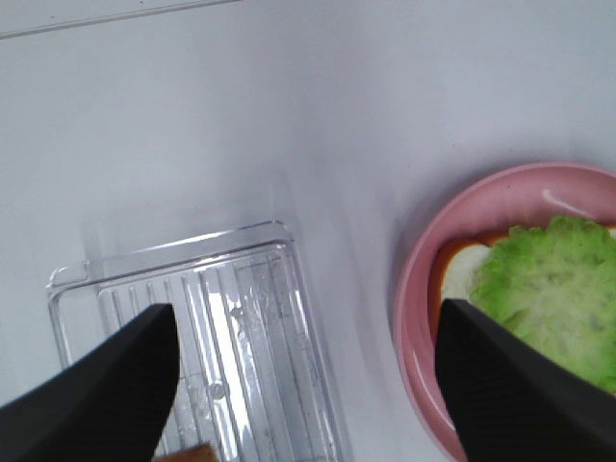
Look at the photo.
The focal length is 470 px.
How far is it from the point at 580,355 over to the point at 469,419?
a: 682 mm
b: 138 mm
c: 235 mm
d: 400 mm

c

How far is it from the point at 603,38 over to the point at 403,154?
a: 22 mm
b: 84 mm
c: 43 mm
d: 164 mm

d

How far is it from the point at 165,72 over to the point at 289,110?
a: 21 mm
b: 11 mm
c: 84 mm
d: 42 mm

c

depth check: the point at 469,419 beyond the point at 262,18?
a: Yes
b: No

b

What's the camera depth reading for the point at 603,38?
a: 151 mm
b: 333 mm
c: 102 mm
d: 224 mm

b

Distance of the point at 403,154 from the lens?
a: 319 mm
b: 172 mm

a

